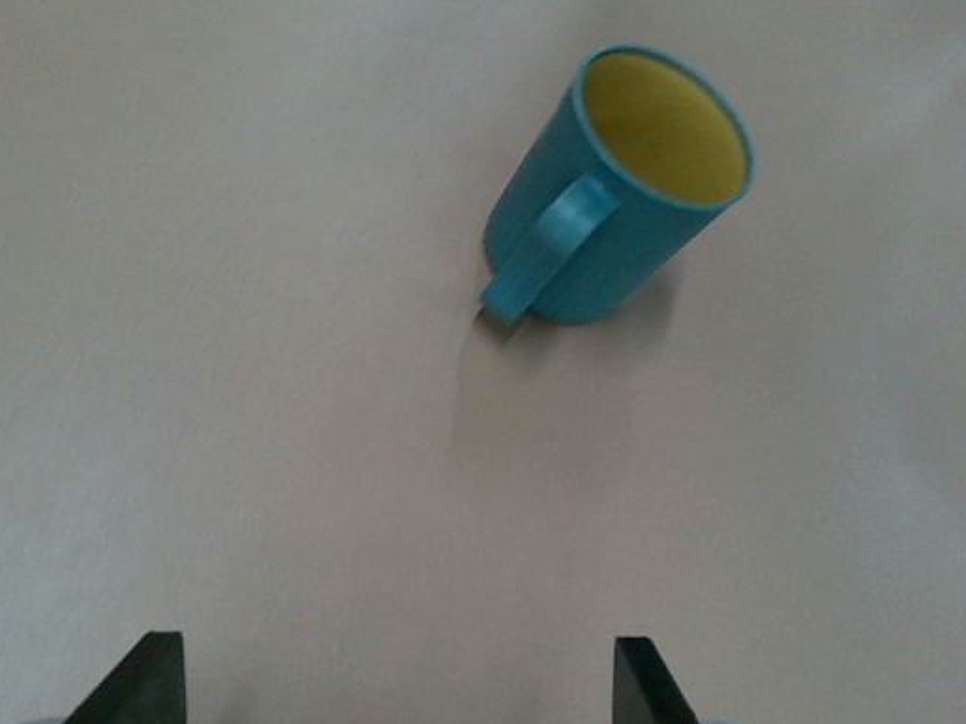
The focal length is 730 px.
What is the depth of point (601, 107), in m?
0.298
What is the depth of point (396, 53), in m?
0.368
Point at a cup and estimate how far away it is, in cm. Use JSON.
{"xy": [642, 152], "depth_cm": 30.9}
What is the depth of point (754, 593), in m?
0.305
